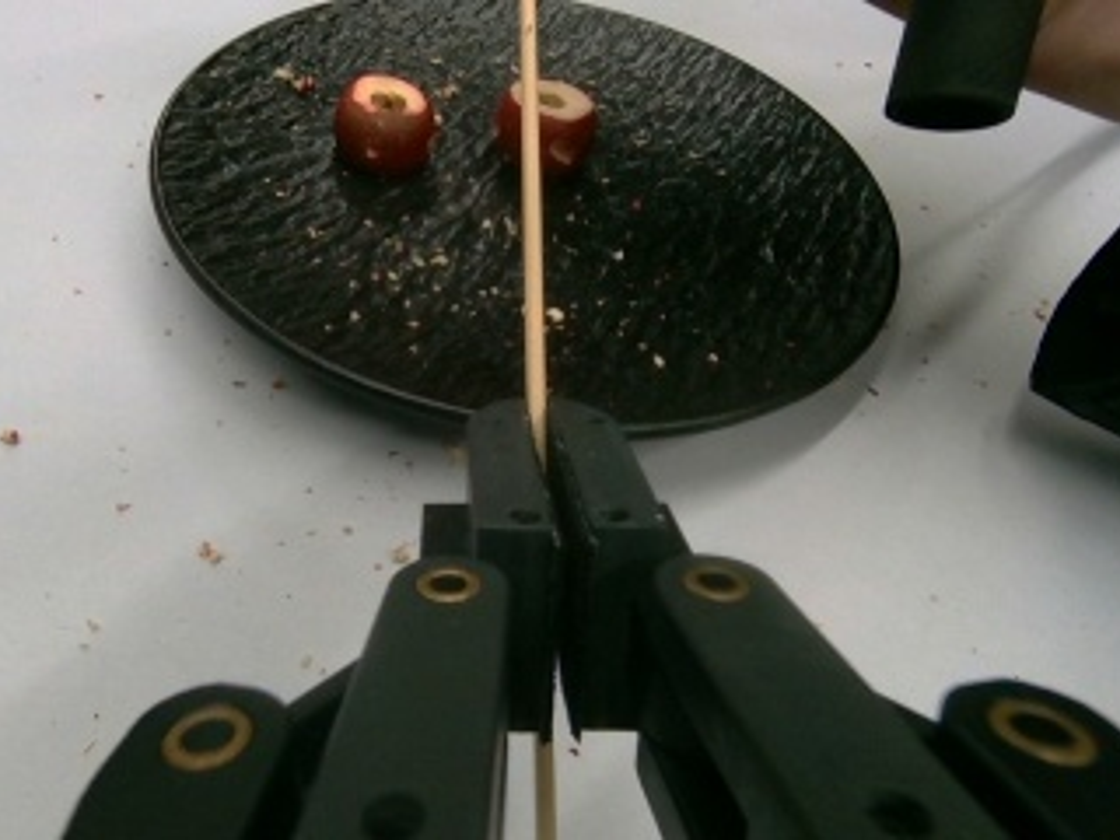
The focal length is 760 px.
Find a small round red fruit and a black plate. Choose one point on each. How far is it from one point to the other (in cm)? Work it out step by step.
Small round red fruit: pixel (386, 113), depth ~ 21.4 cm
Black plate: pixel (719, 253), depth ~ 21.6 cm
Offset in the image plane ~ 10.2 cm
Depth offset = 21.6 - 21.4 = 0.2 cm
Total distance = sqrt(offset in the image plane**2 + depth offset**2) = sqrt(10.2**2 + 0.2**2) = 10.2 cm
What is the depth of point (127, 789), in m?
0.052
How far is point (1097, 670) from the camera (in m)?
0.157
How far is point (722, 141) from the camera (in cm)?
25.0
